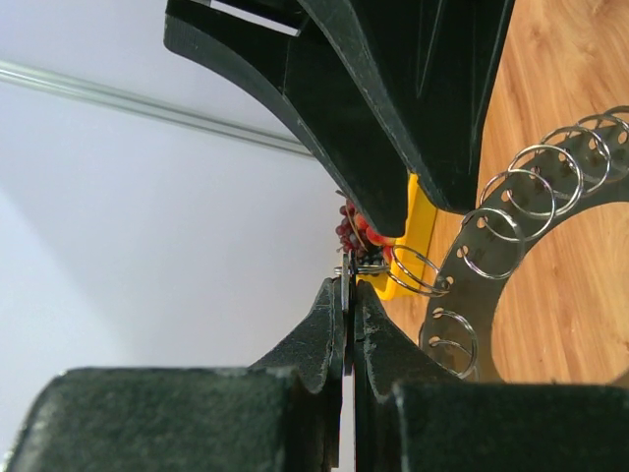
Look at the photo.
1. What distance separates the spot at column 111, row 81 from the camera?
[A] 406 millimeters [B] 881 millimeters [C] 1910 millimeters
B
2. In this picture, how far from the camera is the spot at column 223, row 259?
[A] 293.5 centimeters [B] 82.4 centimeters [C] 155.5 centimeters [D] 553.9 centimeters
B
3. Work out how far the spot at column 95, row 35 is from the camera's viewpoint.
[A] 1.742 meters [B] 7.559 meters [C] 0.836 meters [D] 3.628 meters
C
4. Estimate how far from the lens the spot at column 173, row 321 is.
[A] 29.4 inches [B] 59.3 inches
A
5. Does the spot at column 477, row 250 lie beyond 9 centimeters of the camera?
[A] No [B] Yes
B
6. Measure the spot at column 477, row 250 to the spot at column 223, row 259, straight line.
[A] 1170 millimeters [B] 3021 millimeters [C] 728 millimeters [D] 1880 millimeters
C
